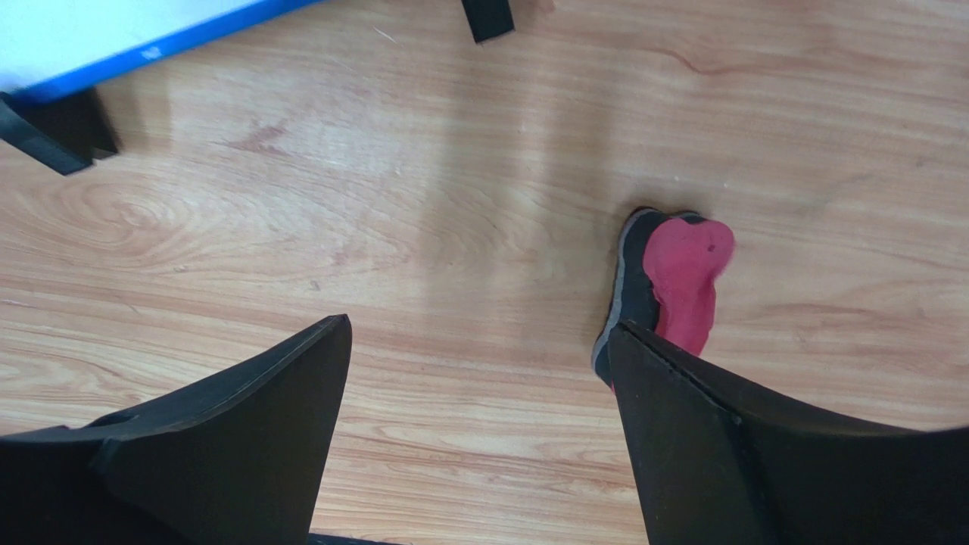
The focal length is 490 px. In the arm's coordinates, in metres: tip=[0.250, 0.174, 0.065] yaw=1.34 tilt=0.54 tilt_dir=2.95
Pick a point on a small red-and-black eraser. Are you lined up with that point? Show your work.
Small red-and-black eraser: at (677, 284)
Spot straight below the gripper: (480, 269)
Error right in the image ≈ 0.073 m
Error up in the image ≈ 0.001 m
Image right, in the arm's axes = (cos(yaw), sin(yaw)) = (cos(1.34), sin(1.34)) = (0.229, 0.973)
Image up, in the arm's axes = (-sin(yaw), cos(yaw)) = (-0.973, 0.229)
Move = error right × image right + error up × image up = 0.073 × (0.229, 0.973) + 0.001 × (-0.973, 0.229) = (0.016, 0.071) m
Goal = tip + move = (0.250, 0.174) + (0.016, 0.071) = (0.266, 0.245) m
Length of the move = √(0.016² + 0.071²) = 0.073 m
Lined up (within 0.02 m)? 0.073 ≥ 0.02, so no
